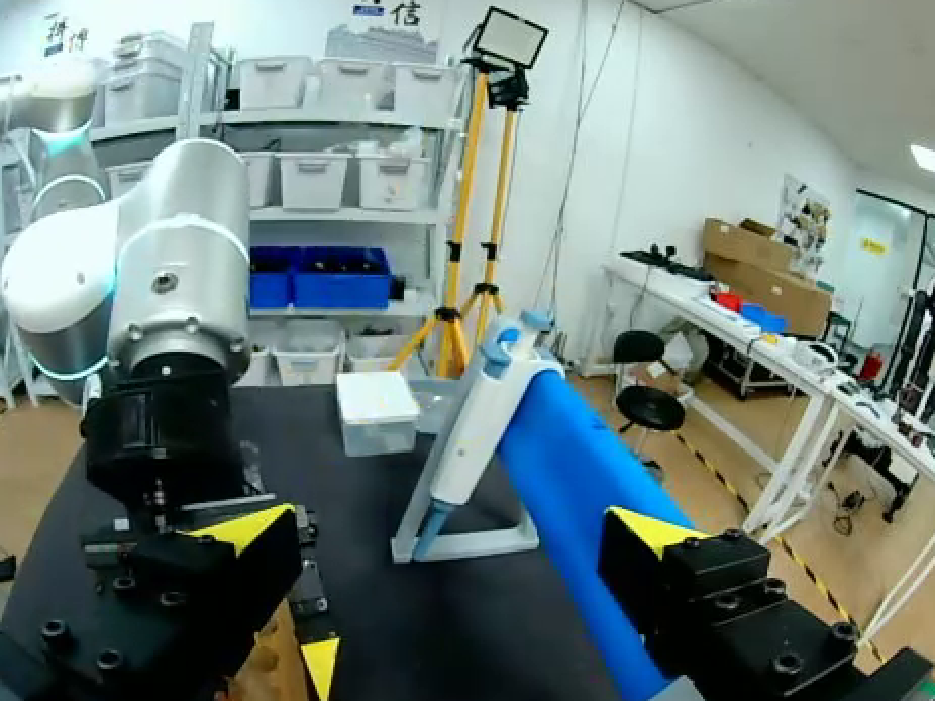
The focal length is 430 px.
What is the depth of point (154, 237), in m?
0.208
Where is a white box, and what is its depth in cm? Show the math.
Pixel: (374, 401)
Endpoints: (342, 414), (419, 414)
Size in pixels = 419 - 342 = 77 px
Actual size ~ 10.4 cm
Depth = focal length * actual size / size in pixels = 430 * 10.4 / 77 = 58.1 cm
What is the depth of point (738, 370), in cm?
264.8
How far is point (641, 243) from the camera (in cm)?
270.8
